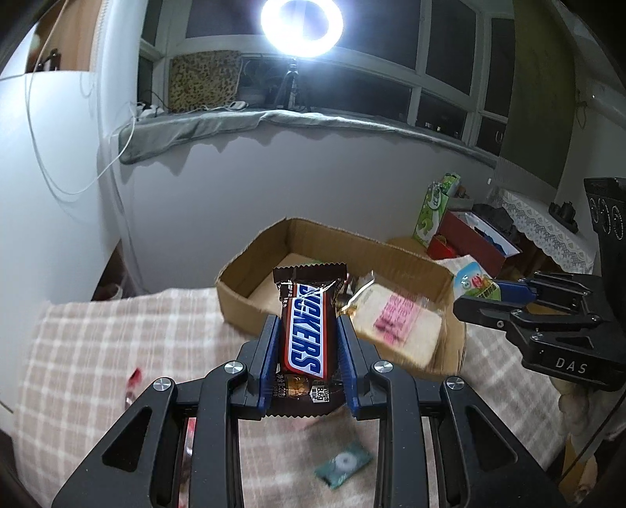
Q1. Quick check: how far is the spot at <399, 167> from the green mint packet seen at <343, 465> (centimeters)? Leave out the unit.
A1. 82.8

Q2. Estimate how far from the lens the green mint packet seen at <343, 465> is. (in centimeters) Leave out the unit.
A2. 14.7

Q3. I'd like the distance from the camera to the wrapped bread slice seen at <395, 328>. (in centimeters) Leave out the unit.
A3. 22.9

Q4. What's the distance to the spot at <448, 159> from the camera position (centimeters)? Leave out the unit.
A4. 78.3

